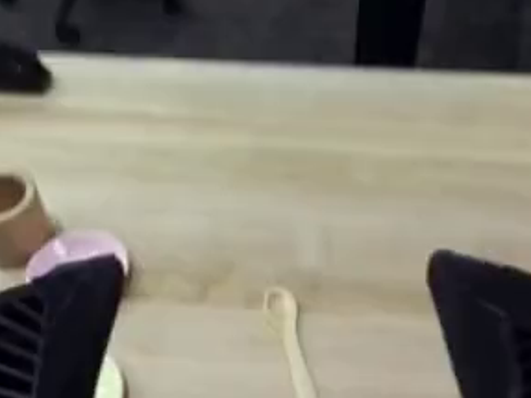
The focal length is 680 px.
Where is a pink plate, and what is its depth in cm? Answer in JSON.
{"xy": [74, 245], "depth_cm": 54.2}
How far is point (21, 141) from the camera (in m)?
0.642
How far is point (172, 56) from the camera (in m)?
2.197
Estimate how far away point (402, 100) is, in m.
0.680
